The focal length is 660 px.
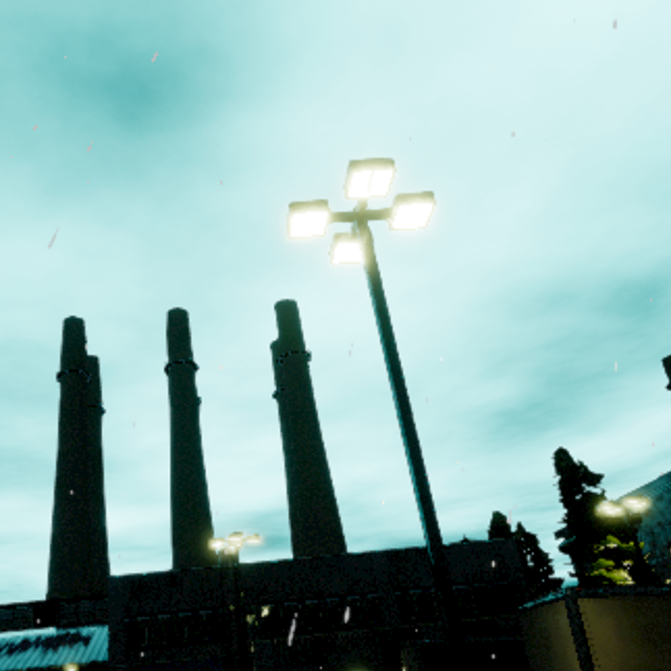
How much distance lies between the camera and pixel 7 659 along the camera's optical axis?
37.0 metres

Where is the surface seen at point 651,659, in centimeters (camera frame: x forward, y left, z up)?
(1354, -586, -624)

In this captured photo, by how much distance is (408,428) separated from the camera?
384 inches

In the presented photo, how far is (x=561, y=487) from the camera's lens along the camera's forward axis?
40123 mm

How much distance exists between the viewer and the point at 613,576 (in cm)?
3553

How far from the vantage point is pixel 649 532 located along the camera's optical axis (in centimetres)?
6260

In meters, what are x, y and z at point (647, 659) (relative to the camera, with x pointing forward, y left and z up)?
(13.53, -5.78, -6.24)

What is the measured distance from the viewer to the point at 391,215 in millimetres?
11750

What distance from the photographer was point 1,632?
43836mm

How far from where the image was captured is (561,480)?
131ft

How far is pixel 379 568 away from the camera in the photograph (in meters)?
40.4

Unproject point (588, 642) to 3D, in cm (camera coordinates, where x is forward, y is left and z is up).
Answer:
(1350, -474, -598)

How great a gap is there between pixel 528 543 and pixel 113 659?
1885 inches
